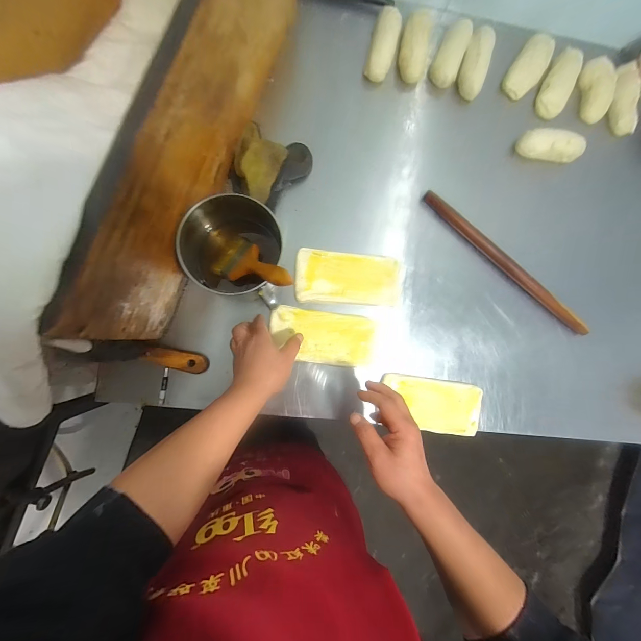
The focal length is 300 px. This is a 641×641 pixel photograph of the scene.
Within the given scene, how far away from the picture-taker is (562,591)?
1276 millimetres

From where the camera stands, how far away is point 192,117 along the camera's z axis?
0.356 m

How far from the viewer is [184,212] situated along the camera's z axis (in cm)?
40.9

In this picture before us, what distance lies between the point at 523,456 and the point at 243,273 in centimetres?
159.9

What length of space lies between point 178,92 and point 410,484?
1.610 ft

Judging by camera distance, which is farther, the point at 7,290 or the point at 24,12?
the point at 24,12

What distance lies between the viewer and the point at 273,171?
19.00 inches

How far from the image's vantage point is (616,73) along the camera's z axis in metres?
0.603

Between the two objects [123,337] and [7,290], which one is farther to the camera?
[123,337]

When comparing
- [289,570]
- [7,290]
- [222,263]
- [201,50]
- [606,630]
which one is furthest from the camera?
[606,630]

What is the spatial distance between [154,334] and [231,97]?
1.184 feet

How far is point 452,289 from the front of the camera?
54.8cm

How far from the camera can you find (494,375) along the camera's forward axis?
0.564 m

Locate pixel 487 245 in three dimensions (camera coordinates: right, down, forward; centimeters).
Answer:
(30.2, -13.5, 54.7)

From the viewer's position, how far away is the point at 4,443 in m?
0.516

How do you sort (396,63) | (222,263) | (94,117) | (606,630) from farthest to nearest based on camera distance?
(606,630)
(396,63)
(222,263)
(94,117)

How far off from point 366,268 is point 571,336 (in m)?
0.421

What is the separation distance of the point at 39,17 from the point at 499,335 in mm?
813

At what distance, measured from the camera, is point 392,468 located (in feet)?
1.127

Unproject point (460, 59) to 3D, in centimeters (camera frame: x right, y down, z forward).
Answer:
(25.5, -47.8, 55.4)

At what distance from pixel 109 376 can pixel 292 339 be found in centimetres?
30.9

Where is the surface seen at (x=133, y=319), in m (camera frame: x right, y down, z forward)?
(-0.237, -0.001, 0.385)

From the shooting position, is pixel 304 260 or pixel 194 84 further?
pixel 304 260
